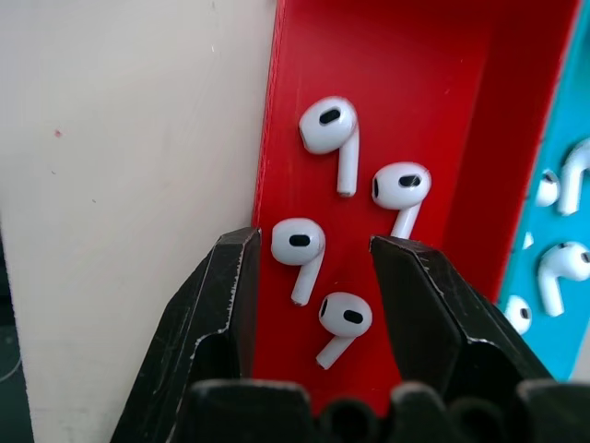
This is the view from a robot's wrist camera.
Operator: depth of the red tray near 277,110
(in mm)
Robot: 115
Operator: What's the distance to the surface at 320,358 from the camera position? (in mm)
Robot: 132
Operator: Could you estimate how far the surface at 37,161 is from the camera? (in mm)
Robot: 111
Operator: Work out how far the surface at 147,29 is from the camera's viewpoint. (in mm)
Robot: 107
